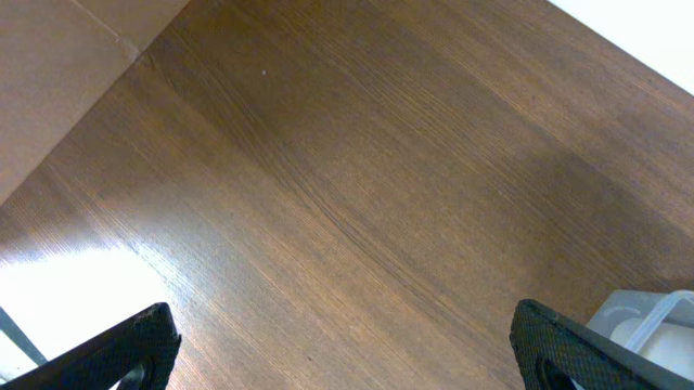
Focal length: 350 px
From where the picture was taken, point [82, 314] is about 471 mm away.
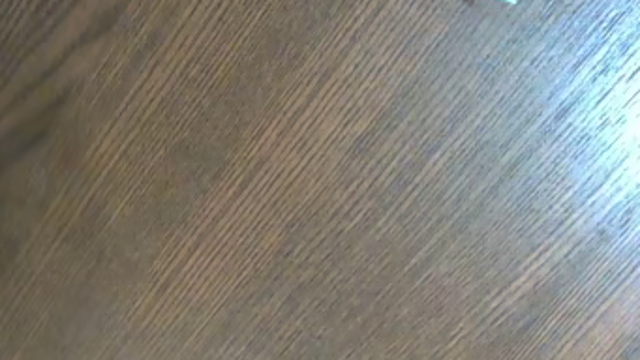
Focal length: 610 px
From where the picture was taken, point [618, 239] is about 251 mm away.
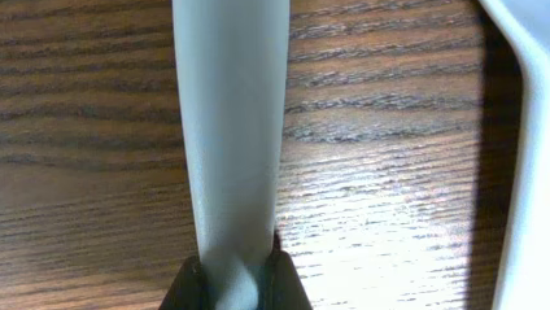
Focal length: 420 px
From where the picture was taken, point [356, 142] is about 93 mm away.
